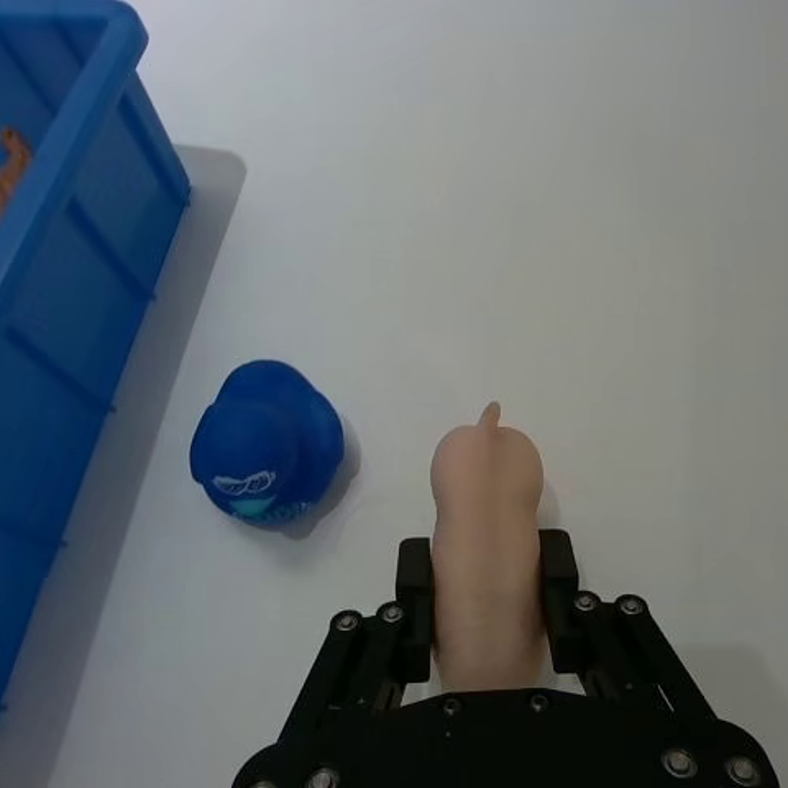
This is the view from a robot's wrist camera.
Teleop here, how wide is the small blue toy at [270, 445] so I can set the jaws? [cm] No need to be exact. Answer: 4 centimetres
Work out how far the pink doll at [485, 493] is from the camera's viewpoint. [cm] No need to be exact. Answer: 17 centimetres
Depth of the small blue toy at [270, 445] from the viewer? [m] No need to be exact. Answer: 0.18 metres
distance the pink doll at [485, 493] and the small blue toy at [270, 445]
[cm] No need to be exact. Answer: 6 centimetres
